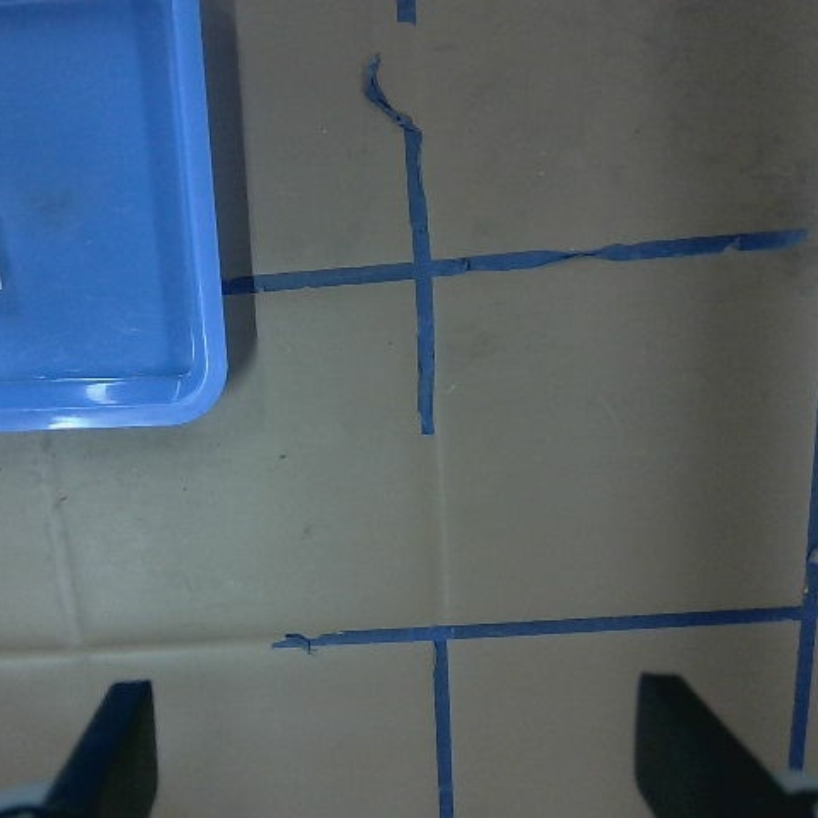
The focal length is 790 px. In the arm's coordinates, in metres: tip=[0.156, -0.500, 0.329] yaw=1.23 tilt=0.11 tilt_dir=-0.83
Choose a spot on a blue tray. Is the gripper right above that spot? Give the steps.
Blue tray: pixel (40, 126)
Spot straight below the gripper: (381, 401)
Error right in the picture ≈ -0.195 m
Error up in the picture ≈ 0.166 m
Picture right, in the arm's axes = (cos(yaw), sin(yaw)) = (cos(1.23), sin(1.23)) = (0.334, 0.942)
Picture up, in the arm's axes = (-sin(yaw), cos(yaw)) = (-0.942, 0.334)
Move = error right × picture right + error up × picture up = -0.195 × (0.334, 0.942) + 0.166 × (-0.942, 0.334) = (-0.222, -0.128) m
New position = tip + move = (0.156, -0.500) + (-0.222, -0.128) = (-0.066, -0.628) m
Distance to move = √((-0.222)² + (-0.128)²) = 0.256 m
Lined up (within 0.02 m)? 0.256 ≥ 0.02, so no
